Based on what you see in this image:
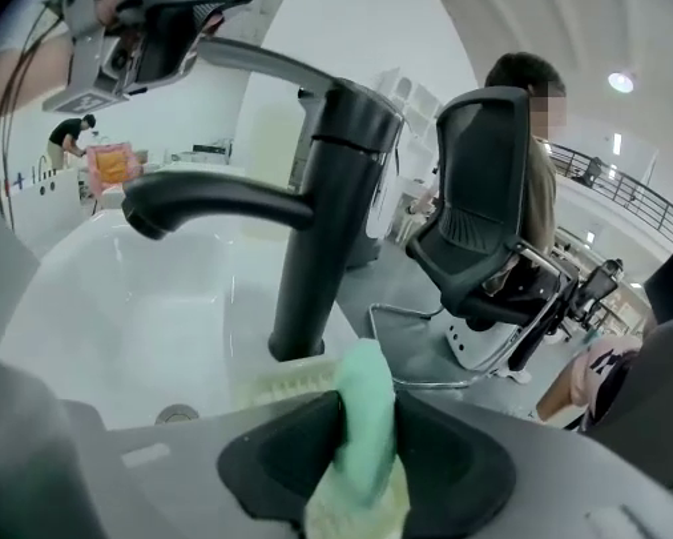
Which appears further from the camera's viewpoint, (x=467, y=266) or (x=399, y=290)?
(x=399, y=290)

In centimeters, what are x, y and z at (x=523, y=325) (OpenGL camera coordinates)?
(69.4, -19.6, -53.5)

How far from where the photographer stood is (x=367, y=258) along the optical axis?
1445mm

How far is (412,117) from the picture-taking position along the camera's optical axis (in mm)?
1977

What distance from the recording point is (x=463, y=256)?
0.540 m

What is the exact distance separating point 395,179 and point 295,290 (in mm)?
1336

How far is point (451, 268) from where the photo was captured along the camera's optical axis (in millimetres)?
554

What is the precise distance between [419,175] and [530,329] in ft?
7.915

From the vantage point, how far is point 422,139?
216.2 cm

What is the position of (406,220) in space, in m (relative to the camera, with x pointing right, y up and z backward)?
(0.890, 0.656, -2.477)

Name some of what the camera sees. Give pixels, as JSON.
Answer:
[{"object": "pale ribbed soap dish", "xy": [291, 382]}]

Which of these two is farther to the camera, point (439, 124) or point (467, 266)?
point (439, 124)

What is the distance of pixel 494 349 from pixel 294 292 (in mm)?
941

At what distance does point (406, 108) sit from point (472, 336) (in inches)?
94.95

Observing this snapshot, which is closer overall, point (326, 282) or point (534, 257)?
point (326, 282)

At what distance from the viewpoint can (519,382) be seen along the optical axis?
71.1cm

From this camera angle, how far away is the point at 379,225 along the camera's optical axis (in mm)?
1377

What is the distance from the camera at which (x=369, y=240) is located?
135.0 centimetres
